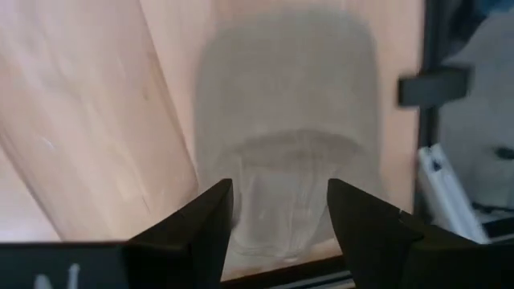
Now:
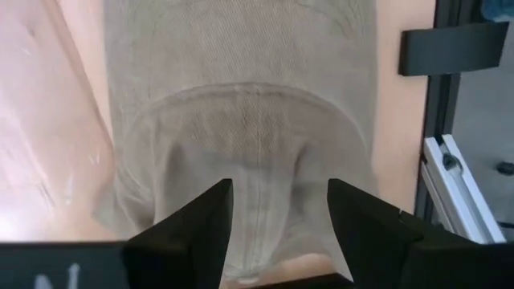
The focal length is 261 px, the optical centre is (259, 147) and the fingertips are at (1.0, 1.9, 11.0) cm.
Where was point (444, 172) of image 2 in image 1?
[432, 174]
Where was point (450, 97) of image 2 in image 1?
[436, 120]
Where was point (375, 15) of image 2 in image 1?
[379, 70]
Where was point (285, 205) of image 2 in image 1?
[318, 204]
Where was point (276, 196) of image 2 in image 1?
[312, 198]
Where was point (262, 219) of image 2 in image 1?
[304, 215]
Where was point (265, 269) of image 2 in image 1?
[302, 251]
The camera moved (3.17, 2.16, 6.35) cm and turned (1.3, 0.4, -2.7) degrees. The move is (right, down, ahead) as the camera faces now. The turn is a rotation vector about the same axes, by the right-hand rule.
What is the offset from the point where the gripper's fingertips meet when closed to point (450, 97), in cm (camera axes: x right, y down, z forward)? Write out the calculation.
In image 1: (436, 120)
Lens distortion: small
Corrected for the turn = (436, 120) rotated by (-1.3, -0.4, 2.7) degrees = (434, 134)
Disparity in y = 134 - 97 = 37 px
Pixels from centre = 134 - 147 = -13 px
Depth = (focal length × move down - pixels from centre × move ahead) / disparity = (261 × 2.16 - (-13) × 6.35) / 37 = (563.76 - (-82.55)) / 37 = 646.31 / 37 = 17.5 cm
Right of the camera ≈ 13.0 cm
Down from the camera ≈ -3.4 cm
From the fingertips = (right, down, depth) - fingertips = (13.0, -3.4, 17.5) - (1.0, 1.9, 11.0) = (12.0, -5.3, 6.5) cm
Would closing now pinch that exact spot? no
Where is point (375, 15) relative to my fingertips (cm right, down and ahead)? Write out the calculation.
In image 1: (379, 70)
Lens distortion: small
Corrected for the turn = (379, 70) rotated by (-1.3, -0.4, 2.7) degrees = (379, 82)
Disparity in y = 82 - 15 = 67 px
Pixels from centre = 82 - 147 = -65 px
Depth = (focal length × move down - pixels from centre × move ahead) / disparity = (261 × 2.16 - (-65) × 6.35) / 67 = (563.76 - (-412.75)) / 67 = 976.51 / 67 = 14.6 cm
Right of the camera = (x - centre x) × depth / focal length = (375 - 259) × 14.6 / 261 = 6.5 cm
Down from the camera = (y - centre y) × depth / focal length = (15 - 147) × 14.6 / 261 = -7.4 cm
From the fingertips = (right, down, depth) - fingertips = (6.5, -7.4, 14.6) - (1.0, 1.9, 11.0) = (5.5, -9.3, 3.6) cm
Would closing now pinch that exact spot? no
